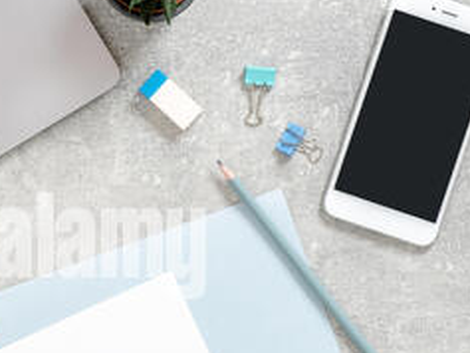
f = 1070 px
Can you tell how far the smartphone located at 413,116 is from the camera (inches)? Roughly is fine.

About 27 in.

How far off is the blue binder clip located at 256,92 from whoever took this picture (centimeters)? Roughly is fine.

About 70 cm.

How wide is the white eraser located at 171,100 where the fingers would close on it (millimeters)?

About 18 mm.

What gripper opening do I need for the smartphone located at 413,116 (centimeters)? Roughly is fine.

About 7 cm.

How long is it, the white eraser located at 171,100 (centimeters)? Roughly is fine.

About 4 cm.

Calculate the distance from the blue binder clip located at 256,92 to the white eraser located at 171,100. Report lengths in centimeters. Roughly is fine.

About 6 cm.

